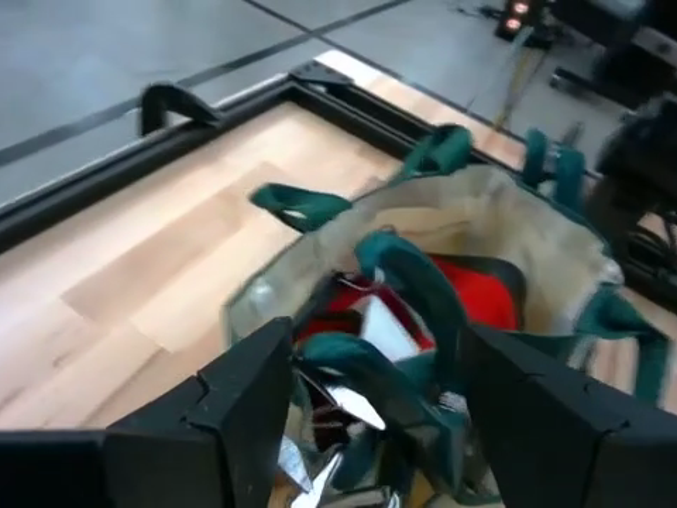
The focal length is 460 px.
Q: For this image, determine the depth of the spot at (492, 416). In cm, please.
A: 8.7
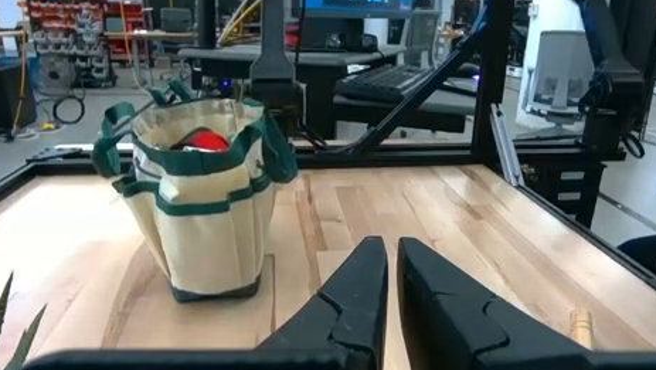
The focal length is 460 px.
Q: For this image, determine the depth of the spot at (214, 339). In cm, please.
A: 31.8
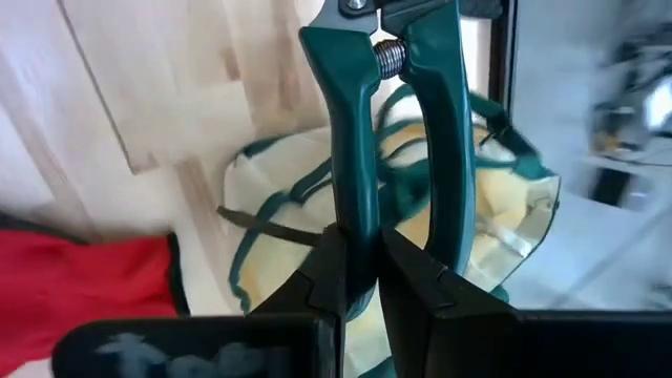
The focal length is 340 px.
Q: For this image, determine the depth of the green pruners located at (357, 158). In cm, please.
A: 9.7
